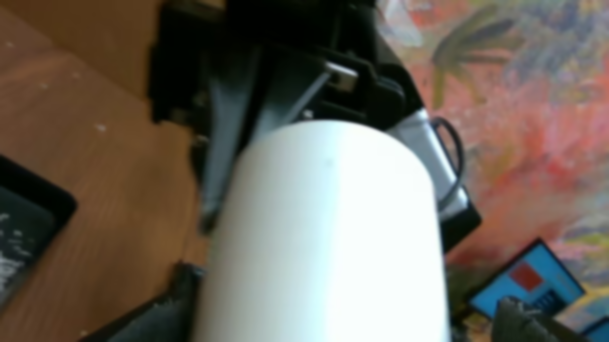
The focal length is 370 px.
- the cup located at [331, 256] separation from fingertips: 2.4 cm
